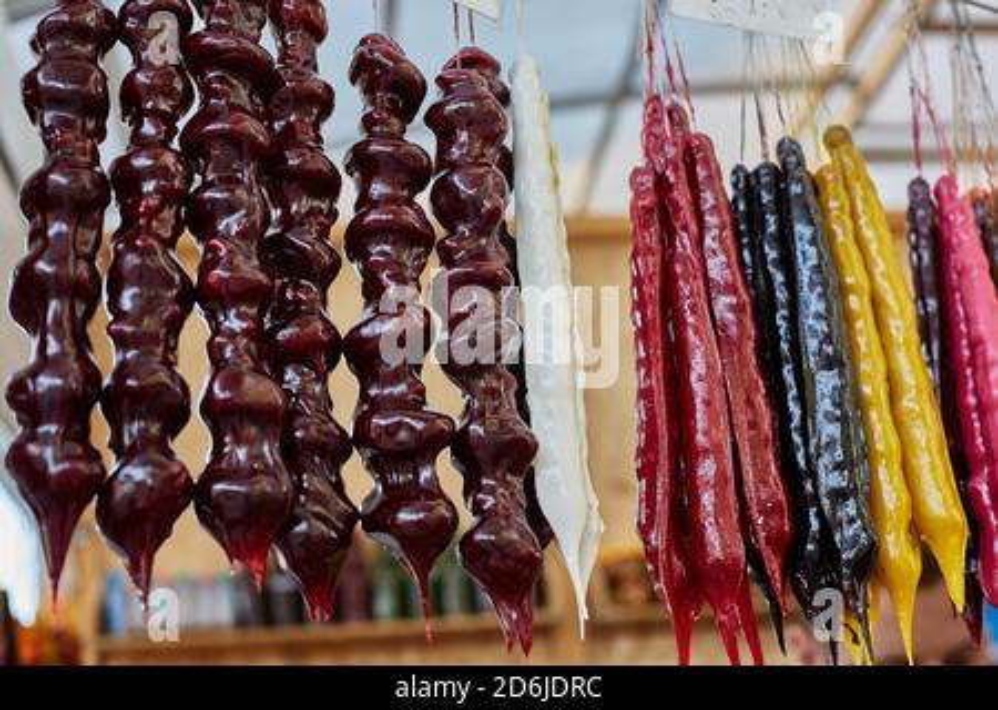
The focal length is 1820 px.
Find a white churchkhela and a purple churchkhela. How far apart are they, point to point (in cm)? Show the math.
White churchkhela: at (553, 336), depth ≈ 82.7 cm
Purple churchkhela: at (484, 345), depth ≈ 79.4 cm
Offset across the image ≈ 3.1 cm
Depth offset = 82.7 − 79.4 = 3.3 cm
Straight-line distance = √(offset across the image² + depth offset²) = √(3.1² + 3.3²) = 4.5 cm
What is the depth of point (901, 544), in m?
0.866
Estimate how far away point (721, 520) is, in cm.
82.8
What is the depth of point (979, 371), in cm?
94.1
